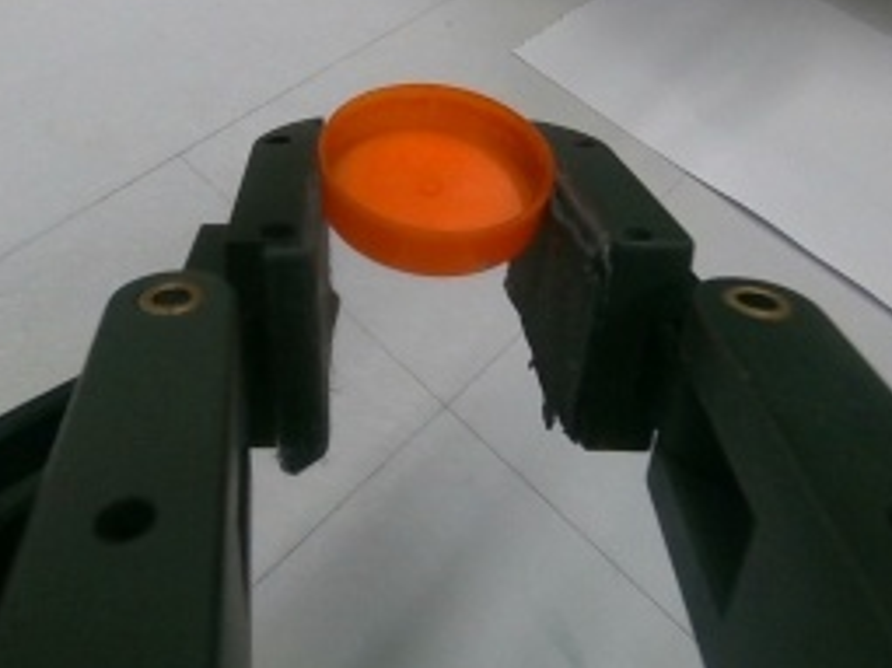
Query: Before I do anything, I need to know how wide the orange cap at (435,162) is.
Result: around 1.2 inches
Query: What distance is the orange cap at (435,162) from the camera at?
Result: around 4.3 inches
